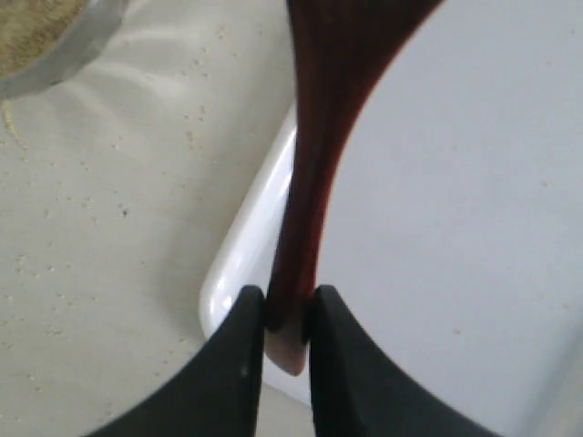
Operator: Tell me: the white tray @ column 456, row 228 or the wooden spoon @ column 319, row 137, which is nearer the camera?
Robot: the wooden spoon
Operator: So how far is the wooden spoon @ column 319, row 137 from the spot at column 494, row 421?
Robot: 20.1 centimetres
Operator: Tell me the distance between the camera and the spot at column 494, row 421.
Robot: 21.9 centimetres
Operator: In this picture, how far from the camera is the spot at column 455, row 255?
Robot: 21.9 centimetres
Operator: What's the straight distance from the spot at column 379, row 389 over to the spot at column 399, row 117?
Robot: 16.9 centimetres
